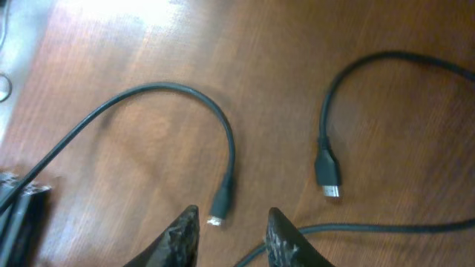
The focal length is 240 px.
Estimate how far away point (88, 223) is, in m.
0.23
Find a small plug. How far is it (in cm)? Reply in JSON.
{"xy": [327, 170], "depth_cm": 21.5}
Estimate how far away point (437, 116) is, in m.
0.23
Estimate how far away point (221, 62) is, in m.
0.23
